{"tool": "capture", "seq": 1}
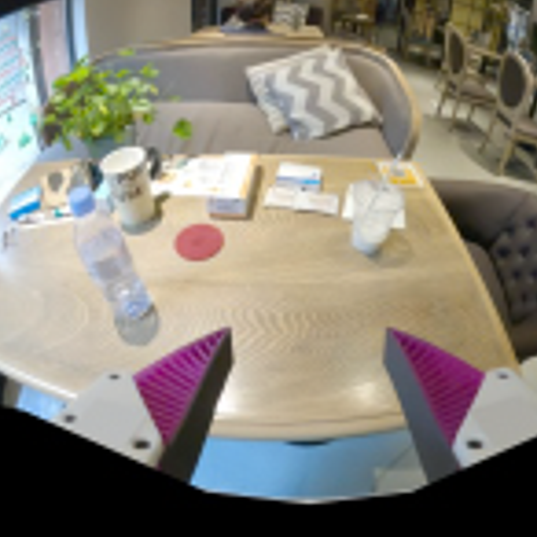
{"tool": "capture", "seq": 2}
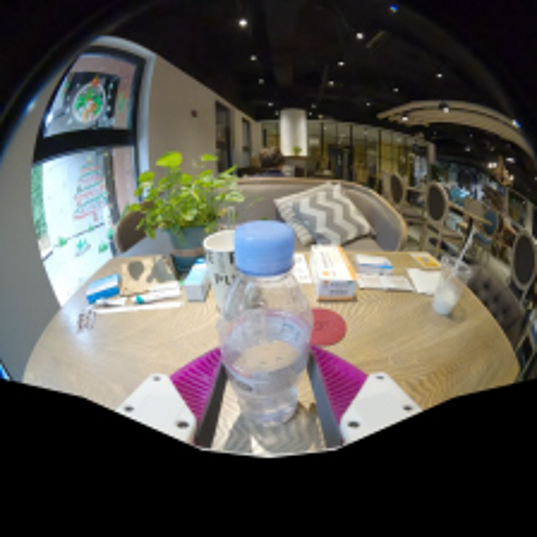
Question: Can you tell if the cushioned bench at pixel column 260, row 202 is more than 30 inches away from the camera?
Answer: Yes

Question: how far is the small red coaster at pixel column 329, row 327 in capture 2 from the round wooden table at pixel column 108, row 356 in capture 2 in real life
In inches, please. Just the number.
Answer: 15.2

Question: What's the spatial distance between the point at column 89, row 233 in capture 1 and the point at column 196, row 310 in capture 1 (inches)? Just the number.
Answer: 7.9

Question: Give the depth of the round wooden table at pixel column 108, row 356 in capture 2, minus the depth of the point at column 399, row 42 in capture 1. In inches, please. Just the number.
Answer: -162.7

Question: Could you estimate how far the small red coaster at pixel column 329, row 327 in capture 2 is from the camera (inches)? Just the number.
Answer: 13.0

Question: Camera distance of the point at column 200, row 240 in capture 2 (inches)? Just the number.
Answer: 18.7

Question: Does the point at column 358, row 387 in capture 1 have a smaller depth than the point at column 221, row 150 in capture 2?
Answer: Yes

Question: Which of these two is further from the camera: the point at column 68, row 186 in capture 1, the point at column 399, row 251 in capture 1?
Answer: point at column 68, row 186 in capture 1

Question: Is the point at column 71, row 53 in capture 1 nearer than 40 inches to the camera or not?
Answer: No

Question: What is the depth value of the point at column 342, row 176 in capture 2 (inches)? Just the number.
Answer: 208.6

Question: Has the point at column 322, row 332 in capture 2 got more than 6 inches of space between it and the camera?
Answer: Yes

